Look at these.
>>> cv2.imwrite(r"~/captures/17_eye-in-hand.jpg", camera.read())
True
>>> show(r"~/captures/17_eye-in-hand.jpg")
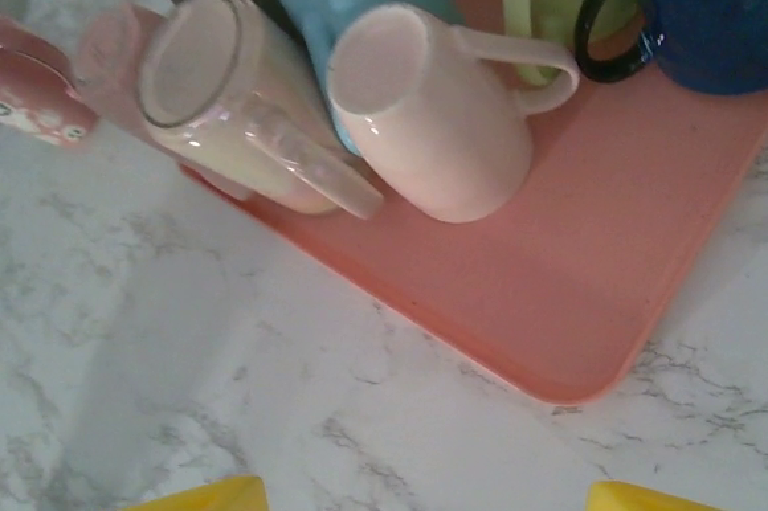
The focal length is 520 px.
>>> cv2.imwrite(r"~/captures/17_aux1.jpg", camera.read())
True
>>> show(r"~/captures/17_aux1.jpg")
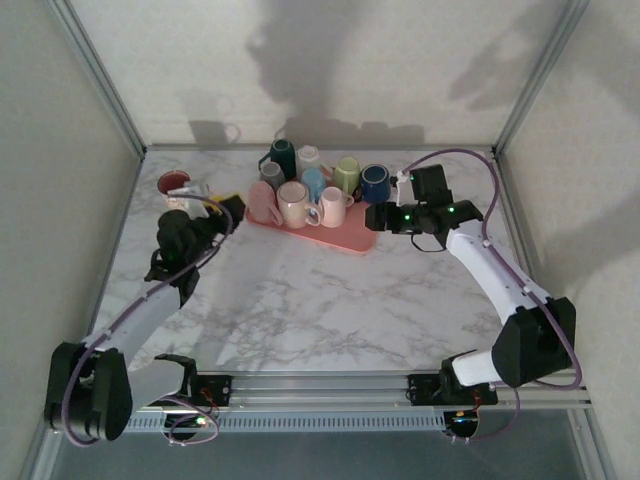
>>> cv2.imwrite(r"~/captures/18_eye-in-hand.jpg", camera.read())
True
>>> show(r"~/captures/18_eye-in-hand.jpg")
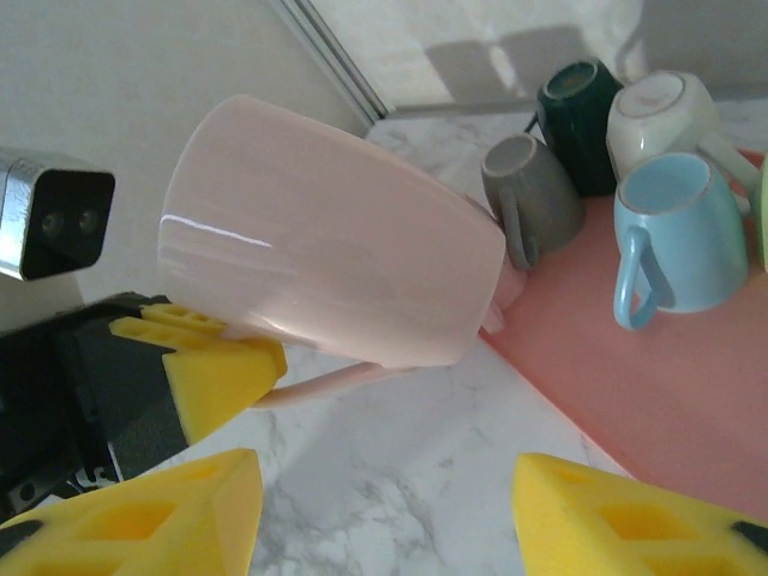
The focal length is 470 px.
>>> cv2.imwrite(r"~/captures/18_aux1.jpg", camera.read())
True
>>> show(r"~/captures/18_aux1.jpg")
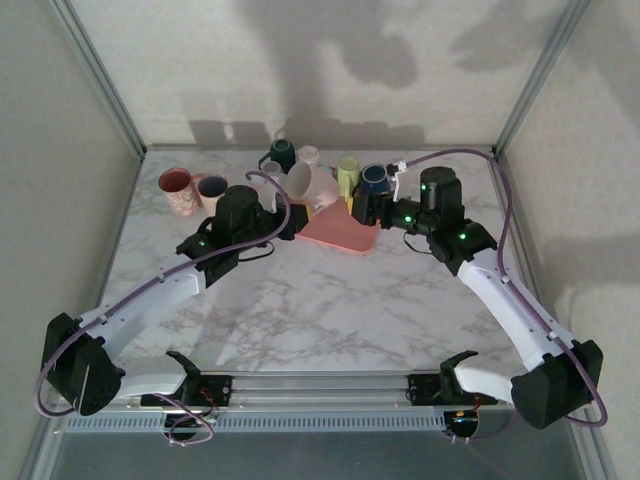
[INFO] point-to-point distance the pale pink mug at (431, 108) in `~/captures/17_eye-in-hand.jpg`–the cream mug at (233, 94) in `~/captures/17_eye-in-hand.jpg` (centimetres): 10
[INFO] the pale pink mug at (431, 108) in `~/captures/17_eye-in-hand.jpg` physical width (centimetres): 8
